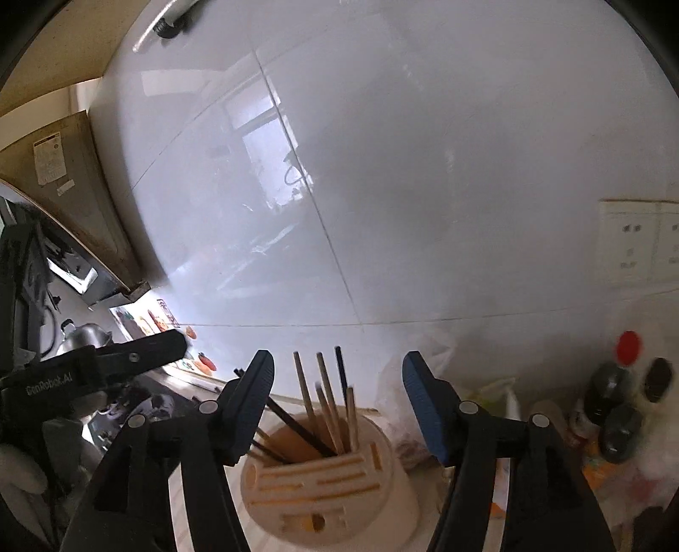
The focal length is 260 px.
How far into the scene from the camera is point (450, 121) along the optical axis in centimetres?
17.0

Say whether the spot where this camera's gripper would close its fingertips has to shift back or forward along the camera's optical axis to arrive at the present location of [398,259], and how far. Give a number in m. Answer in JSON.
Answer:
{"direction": "forward", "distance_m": 0.117}

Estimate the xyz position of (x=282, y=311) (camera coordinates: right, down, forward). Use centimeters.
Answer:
(-7.5, 3.3, 33.7)

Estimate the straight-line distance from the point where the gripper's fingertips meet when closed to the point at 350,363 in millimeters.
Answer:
217

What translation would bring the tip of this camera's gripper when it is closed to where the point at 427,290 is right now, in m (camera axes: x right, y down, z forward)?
(0.086, -0.032, 0.119)

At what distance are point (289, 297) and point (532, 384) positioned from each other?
1.090 ft

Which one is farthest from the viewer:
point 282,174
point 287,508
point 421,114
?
point 282,174

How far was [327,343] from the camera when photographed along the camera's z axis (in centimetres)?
33.3

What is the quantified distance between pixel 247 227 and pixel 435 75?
26.1cm

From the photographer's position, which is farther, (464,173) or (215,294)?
(215,294)

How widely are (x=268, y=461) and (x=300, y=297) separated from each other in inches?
7.62

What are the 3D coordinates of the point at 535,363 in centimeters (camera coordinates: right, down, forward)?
(22.8, 9.0, 23.1)

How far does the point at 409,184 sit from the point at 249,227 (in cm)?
19.1

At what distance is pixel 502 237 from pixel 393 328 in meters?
0.152

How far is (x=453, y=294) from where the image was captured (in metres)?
0.240

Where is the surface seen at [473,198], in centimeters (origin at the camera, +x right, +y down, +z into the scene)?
(11.4, -7.5, 19.3)

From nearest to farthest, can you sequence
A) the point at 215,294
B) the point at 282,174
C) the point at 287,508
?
the point at 287,508 < the point at 282,174 < the point at 215,294

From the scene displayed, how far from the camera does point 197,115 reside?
0.244 m

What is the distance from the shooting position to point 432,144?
0.610 feet

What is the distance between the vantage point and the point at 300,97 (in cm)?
20.2

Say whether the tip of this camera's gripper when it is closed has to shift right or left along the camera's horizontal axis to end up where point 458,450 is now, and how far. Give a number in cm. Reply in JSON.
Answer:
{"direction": "right", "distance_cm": 3.2}

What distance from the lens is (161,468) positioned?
0.048m

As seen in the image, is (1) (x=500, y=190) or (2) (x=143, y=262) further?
(2) (x=143, y=262)

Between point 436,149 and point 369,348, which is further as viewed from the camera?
point 369,348

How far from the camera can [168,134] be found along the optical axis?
27.1cm

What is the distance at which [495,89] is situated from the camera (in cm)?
13.8

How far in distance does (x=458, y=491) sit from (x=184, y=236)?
1.404ft
